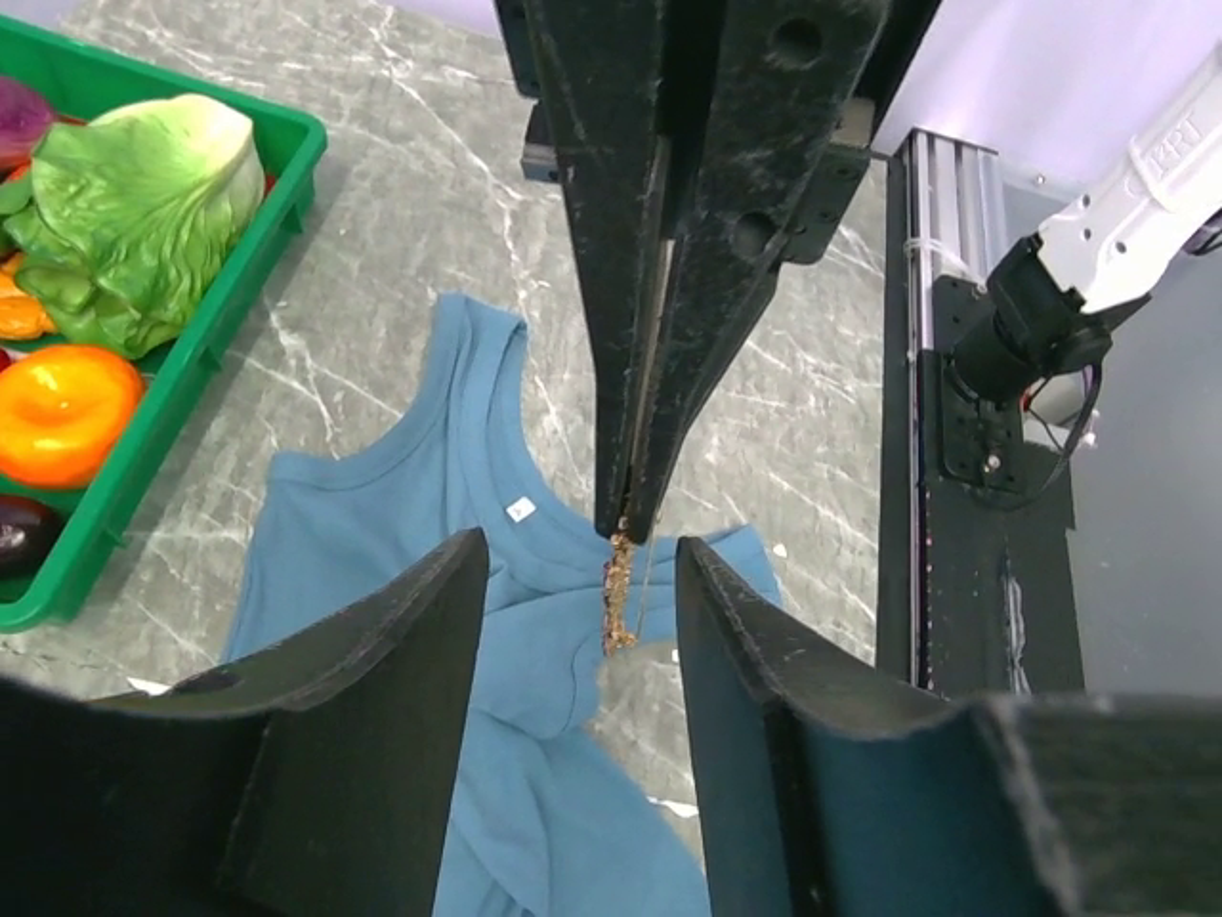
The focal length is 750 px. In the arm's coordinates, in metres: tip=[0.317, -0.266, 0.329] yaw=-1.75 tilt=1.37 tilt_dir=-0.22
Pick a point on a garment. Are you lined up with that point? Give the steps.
Garment: at (554, 831)
Going straight down, the gripper lands at: (507, 744)
Gap right in the picture ≈ 0.029 m
Gap up in the picture ≈ -0.043 m
Picture right, in the arm's axes = (cos(yaw), sin(yaw)) = (cos(-1.75), sin(-1.75)) = (-0.178, -0.984)
Picture up, in the arm's axes = (-sin(yaw), cos(yaw)) = (0.984, -0.178)
Move = gap right × picture right + gap up × picture up = 0.029 × (-0.178, -0.984) + (-0.043) × (0.984, -0.178) = (-0.047, -0.021) m
Goal = tip + move = (0.317, -0.266) + (-0.047, -0.021) = (0.270, -0.287) m
Distance to move = √((-0.047)² + (-0.021)²) = 0.051 m
Lined up (within 0.02 m)? 0.051 ≥ 0.02, so no
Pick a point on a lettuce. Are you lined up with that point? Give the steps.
Lettuce: at (134, 201)
Going straight down, the gripper lands at: (507, 744)
Gap right in the picture ≈ -0.227 m
Gap up in the picture ≈ 0.260 m
Picture right, in the arm's axes = (cos(yaw), sin(yaw)) = (cos(-1.75), sin(-1.75)) = (-0.178, -0.984)
Picture up, in the arm's axes = (-sin(yaw), cos(yaw)) = (0.984, -0.178)
Move = gap right × picture right + gap up × picture up = -0.227 × (-0.178, -0.984) + 0.260 × (0.984, -0.178) = (0.296, 0.177) m
Goal = tip + move = (0.317, -0.266) + (0.296, 0.177) = (0.613, -0.089) m
Distance to move = √(0.296² + 0.177²) = 0.345 m
Lined up (within 0.02 m)? 0.345 ≥ 0.02, so no
